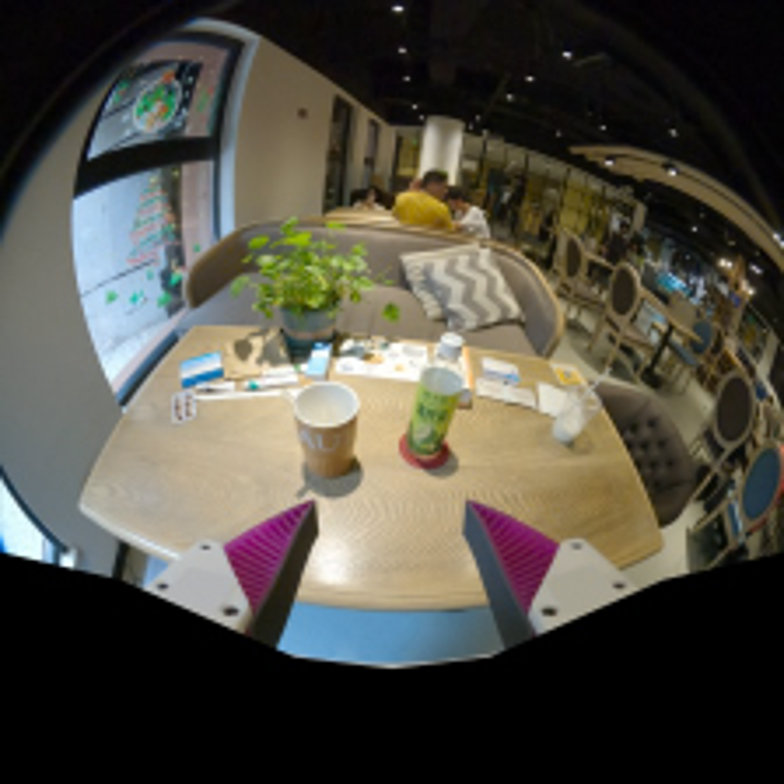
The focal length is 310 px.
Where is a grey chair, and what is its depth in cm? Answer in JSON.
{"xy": [544, 320], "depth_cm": 126.4}
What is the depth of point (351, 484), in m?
0.454
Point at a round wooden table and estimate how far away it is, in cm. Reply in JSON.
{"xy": [386, 519], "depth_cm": 41.7}
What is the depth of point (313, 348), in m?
0.693
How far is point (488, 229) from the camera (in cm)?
255.4
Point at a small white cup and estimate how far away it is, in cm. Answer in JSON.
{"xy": [568, 414], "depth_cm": 54.1}
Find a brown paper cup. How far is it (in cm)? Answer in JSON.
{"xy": [327, 428], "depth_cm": 37.2}
